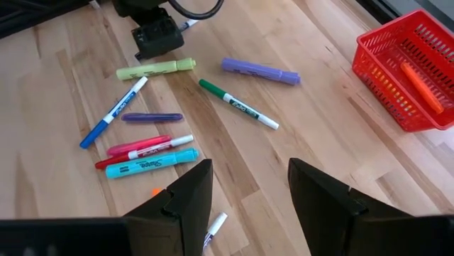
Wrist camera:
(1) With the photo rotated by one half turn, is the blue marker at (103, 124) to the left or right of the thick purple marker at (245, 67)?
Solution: right
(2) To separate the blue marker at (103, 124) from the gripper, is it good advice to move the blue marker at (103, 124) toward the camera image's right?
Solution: no
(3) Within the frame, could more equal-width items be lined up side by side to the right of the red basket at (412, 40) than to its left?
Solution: no
